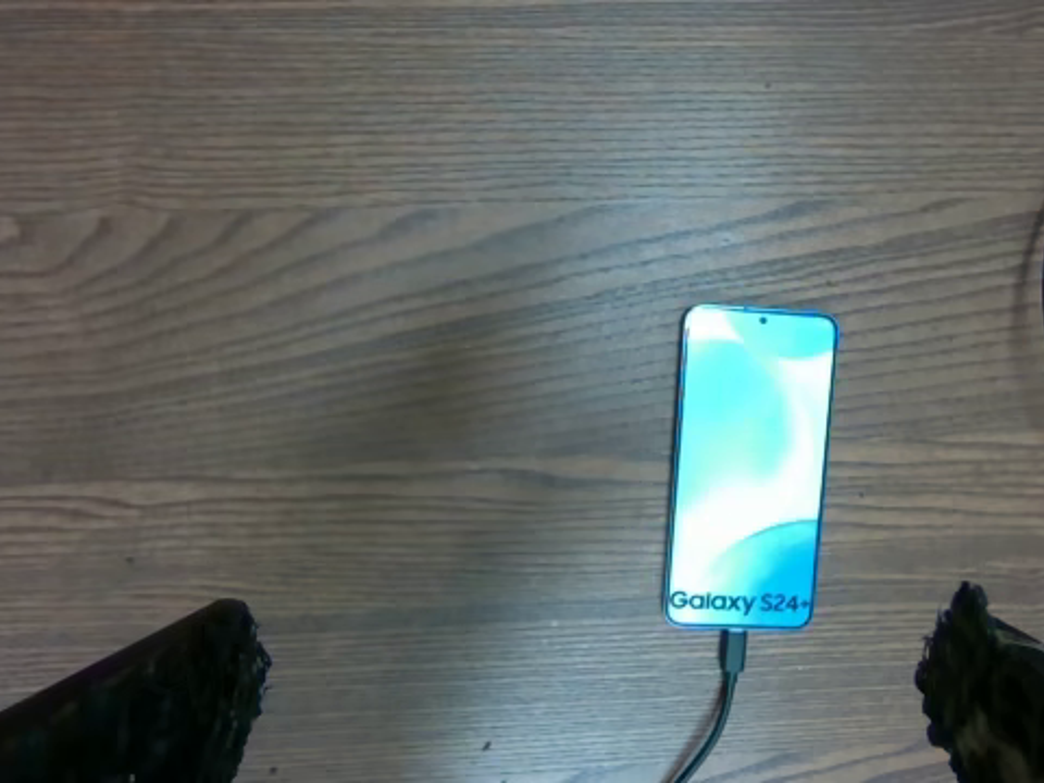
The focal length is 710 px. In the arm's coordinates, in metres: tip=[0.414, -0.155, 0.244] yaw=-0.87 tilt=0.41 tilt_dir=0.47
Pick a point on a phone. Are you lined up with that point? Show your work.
Phone: at (757, 379)
Going straight down, the gripper lands at: (553, 430)
Offset right in the picture ≈ 0.097 m
Offset up in the picture ≈ 0.025 m
Picture right, in the arm's axes = (cos(yaw), sin(yaw)) = (cos(-0.87), sin(-0.87)) = (0.645, -0.764)
Picture up, in the arm's axes = (-sin(yaw), cos(yaw)) = (0.764, 0.645)
Move = offset right · picture right + offset up · picture up = 0.097 · (0.645, -0.764) + 0.025 · (0.764, 0.645) = (0.082, -0.058) m
New position = tip + move = (0.414, -0.155) + (0.082, -0.058) = (0.496, -0.213) m
Length of the move = √(0.082² + (-0.058)²) = 0.100 m
Lined up (within 0.02 m)? 0.100 ≥ 0.02, so no
